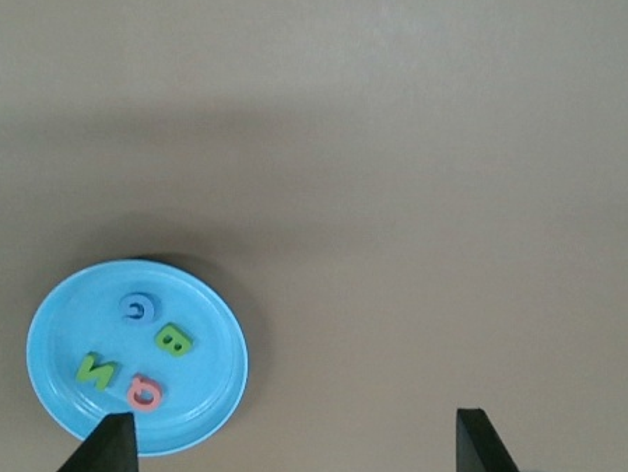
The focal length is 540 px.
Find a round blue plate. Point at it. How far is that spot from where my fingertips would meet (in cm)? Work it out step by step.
Where the fingertips would meet: pixel (296, 419), depth ~ 16.4 cm
Round blue plate: pixel (130, 335), depth ~ 50.7 cm
Forward = object depth - fingertip depth = 50.7 - 16.4 = 34.3 cm
Right of the fingertips ~ -17.8 cm
Down from the fingertips ~ 4.6 cm
Distance = sqrt(forward**2 + right**2 + down**2) = sqrt(34.3**2 + (-17.8)**2 + 4.6**2) = 38.9 cm
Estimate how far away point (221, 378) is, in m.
0.517
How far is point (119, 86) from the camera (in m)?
0.455
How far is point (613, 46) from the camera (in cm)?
46.6
